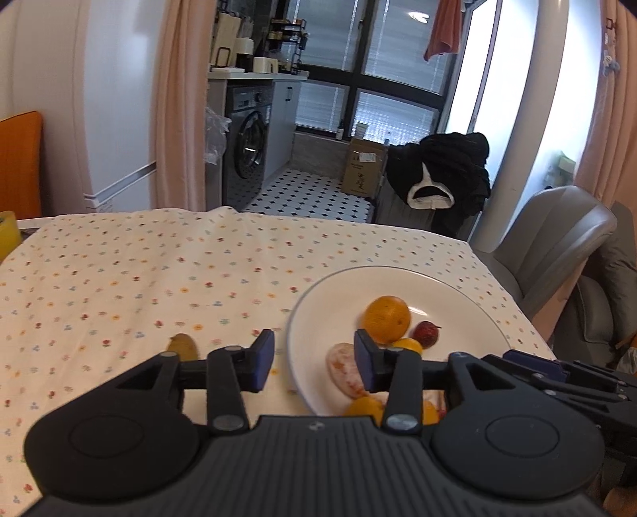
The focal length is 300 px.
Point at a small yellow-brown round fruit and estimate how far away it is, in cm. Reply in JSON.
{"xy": [388, 316], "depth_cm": 23.7}
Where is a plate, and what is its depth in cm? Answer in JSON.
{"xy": [326, 316], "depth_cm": 25.0}
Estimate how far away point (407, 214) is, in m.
1.11
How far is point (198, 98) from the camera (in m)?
0.93
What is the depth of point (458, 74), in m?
1.80
